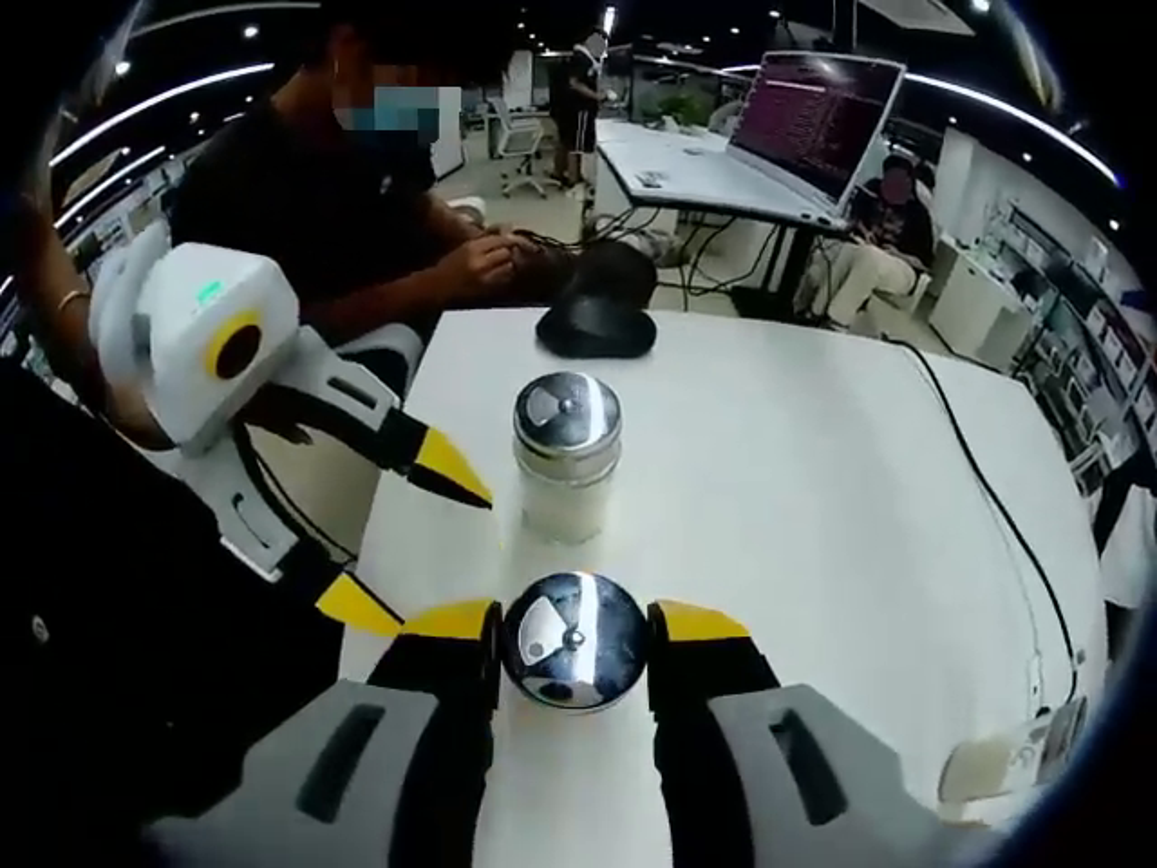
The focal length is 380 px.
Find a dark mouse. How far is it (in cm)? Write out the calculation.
Location: (584, 326)
Edge pixels: (537, 325), (655, 325)
Apparent span = 655 - 537 = 118 px
Physical span ≈ 10.1 cm
Distance = focal length × physical span / apparent span = 380 × 10.1 / 118 = 32.5 cm
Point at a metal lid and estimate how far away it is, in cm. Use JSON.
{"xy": [575, 628], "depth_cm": 10.3}
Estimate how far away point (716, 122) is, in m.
2.67
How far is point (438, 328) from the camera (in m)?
0.34
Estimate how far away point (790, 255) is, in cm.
52.0
